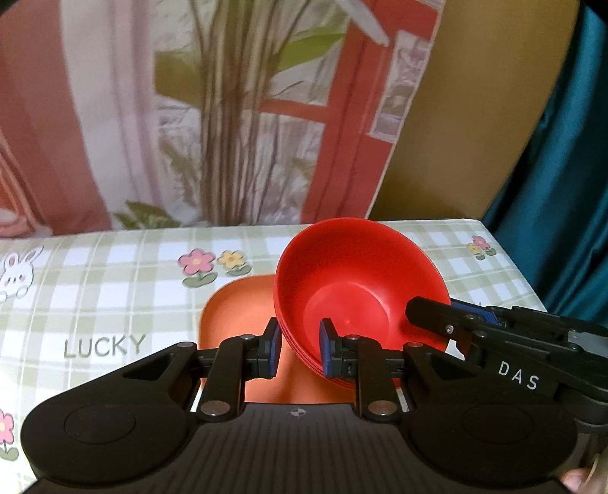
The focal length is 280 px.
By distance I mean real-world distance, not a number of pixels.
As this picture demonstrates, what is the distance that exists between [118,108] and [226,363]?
0.893ft

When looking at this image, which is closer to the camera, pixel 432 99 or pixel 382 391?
pixel 382 391

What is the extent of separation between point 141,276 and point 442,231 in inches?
17.14

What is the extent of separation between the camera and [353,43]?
225mm

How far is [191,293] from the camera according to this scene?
0.257 metres

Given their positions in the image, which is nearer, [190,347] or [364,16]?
[190,347]

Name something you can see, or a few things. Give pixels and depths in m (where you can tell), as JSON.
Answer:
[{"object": "printed backdrop", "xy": [190, 114], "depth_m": 0.248}, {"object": "checked tablecloth", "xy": [114, 274], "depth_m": 0.250}, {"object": "orange plate", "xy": [236, 308], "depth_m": 0.233}, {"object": "red bowl", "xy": [357, 281], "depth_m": 0.212}, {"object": "teal curtain", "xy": [562, 152]}]

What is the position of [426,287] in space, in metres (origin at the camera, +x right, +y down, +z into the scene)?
(0.093, 0.027, 0.198)

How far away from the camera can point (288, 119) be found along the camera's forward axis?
28.3 cm

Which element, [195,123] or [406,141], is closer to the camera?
[195,123]

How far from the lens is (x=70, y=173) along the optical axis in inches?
9.49

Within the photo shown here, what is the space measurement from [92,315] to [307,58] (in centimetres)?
32.2

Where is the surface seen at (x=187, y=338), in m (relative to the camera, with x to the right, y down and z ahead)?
(-0.098, 0.074, 0.221)

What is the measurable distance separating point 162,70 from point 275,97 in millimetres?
118

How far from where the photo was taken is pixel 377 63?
24.8 cm

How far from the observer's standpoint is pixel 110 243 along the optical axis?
0.922ft

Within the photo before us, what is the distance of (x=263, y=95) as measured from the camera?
254mm

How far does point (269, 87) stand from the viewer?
248 mm
